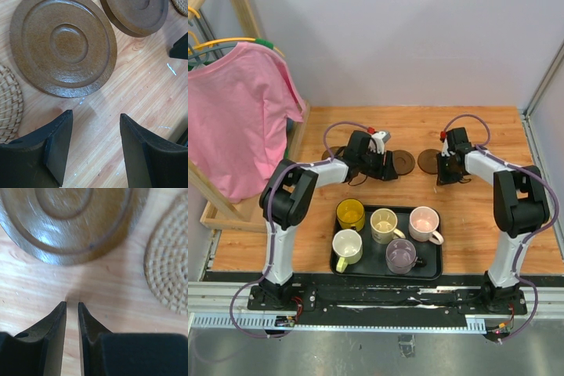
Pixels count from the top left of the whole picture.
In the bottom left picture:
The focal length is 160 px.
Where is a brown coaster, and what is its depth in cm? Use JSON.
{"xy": [67, 217], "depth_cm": 11.3}
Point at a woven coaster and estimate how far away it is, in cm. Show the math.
Location: (182, 257)
Endpoints: (177, 196), (177, 312)
Size in pixels = 312 − 196 = 116 px
Real size ≈ 8.7 cm
Depth = focal length × real size ÷ size in pixels = 160 × 8.7 ÷ 116 = 12.0 cm
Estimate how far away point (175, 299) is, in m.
0.128
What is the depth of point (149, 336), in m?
0.033
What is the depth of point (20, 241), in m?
0.124
